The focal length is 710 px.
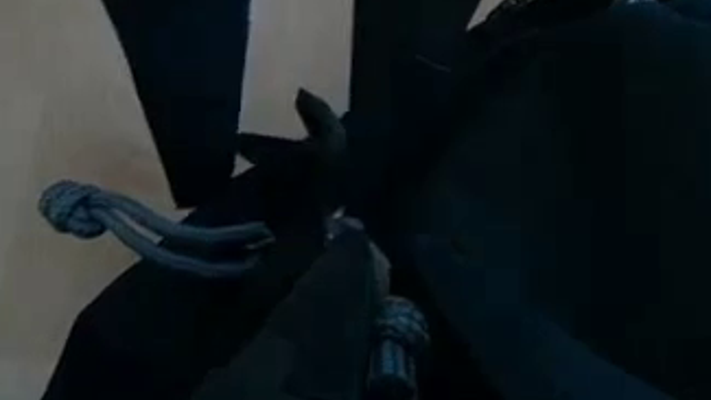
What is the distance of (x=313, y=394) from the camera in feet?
0.199

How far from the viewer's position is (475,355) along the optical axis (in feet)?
0.230

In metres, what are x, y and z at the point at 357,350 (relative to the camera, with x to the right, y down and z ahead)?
(0.000, 0.014, 0.070)

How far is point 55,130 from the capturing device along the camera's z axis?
246 mm

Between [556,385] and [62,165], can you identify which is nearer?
[556,385]

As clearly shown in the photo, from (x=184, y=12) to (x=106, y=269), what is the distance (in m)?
0.096

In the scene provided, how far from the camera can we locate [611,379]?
2.59 inches

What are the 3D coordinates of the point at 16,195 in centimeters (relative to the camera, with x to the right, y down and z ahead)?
(-11.4, -0.1, 23.2)

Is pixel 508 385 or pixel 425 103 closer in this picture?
pixel 508 385

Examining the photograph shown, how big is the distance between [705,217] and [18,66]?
23.0 cm

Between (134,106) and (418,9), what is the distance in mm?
148

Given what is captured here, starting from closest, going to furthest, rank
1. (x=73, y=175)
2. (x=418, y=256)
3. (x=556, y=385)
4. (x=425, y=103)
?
(x=556, y=385) → (x=418, y=256) → (x=425, y=103) → (x=73, y=175)

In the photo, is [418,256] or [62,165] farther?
[62,165]

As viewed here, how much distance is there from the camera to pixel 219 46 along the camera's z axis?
0.576 feet

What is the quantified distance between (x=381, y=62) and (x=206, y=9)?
5.6 centimetres

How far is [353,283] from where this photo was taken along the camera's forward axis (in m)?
0.086

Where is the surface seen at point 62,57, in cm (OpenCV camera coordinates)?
(-11.2, -5.4, 26.1)

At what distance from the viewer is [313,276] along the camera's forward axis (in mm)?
88

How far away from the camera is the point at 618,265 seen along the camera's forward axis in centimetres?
16.1

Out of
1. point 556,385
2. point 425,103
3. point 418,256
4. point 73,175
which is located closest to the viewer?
point 556,385

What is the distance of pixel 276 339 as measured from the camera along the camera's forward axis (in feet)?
0.234

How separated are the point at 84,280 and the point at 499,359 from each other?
0.184 metres
